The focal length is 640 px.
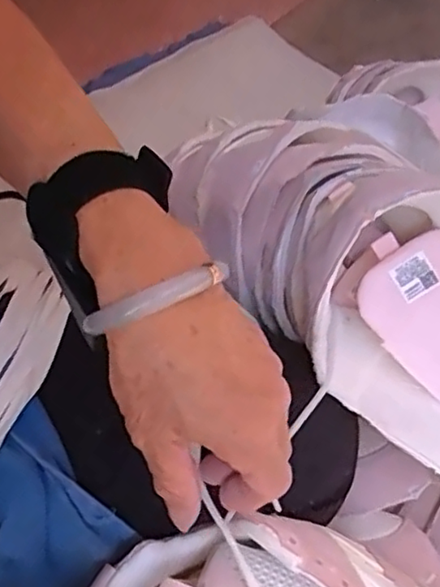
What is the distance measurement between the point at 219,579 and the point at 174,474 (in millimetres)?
76

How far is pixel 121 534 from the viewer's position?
371 millimetres

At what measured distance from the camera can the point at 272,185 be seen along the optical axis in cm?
40.3

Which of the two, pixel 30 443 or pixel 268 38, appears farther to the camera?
pixel 268 38

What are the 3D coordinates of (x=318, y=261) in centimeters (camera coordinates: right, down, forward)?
(5.5, -1.7, 35.6)

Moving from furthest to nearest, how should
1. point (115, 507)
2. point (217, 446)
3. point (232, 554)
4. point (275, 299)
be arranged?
point (275, 299), point (115, 507), point (232, 554), point (217, 446)

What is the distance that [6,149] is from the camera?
28.9cm

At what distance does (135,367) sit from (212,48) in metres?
1.081

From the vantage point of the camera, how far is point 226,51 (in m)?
1.197

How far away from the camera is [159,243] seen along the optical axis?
0.882ft

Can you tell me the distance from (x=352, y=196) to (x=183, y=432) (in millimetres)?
170

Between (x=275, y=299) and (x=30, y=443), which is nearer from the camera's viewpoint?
(x=30, y=443)

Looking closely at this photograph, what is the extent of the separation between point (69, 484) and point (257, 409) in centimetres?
14.4

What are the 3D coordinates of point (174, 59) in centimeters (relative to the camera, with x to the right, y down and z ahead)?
(-8.7, -45.7, 126.0)

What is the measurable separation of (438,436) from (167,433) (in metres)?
0.193

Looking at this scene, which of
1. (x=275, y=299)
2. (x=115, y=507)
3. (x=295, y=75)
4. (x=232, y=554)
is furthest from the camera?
(x=295, y=75)

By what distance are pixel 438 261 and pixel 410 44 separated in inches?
37.93

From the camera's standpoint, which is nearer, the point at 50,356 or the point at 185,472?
the point at 185,472

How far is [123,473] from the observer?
370 millimetres

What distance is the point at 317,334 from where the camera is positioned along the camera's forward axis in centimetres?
36.0

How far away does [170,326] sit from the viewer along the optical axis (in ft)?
0.838

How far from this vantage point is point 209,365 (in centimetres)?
26.3

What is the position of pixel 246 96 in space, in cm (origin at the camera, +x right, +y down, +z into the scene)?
(5.1, -37.4, 121.9)
